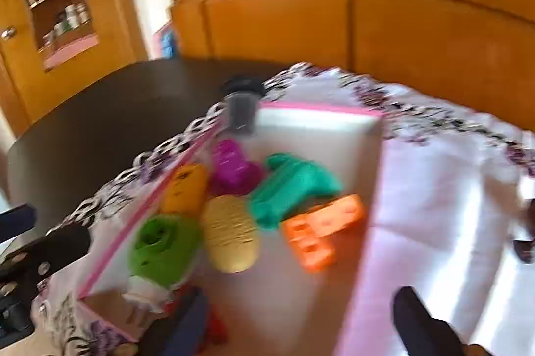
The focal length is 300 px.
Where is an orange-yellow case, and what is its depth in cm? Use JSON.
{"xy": [184, 191], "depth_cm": 24.8}
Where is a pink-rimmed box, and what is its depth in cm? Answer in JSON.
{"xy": [358, 282], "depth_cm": 20.3}
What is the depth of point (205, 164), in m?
0.316
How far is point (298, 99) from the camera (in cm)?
41.8
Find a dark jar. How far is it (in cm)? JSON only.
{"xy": [242, 106], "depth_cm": 32.2}
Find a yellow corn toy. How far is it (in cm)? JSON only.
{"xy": [230, 235], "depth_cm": 21.4}
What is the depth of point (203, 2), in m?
0.586
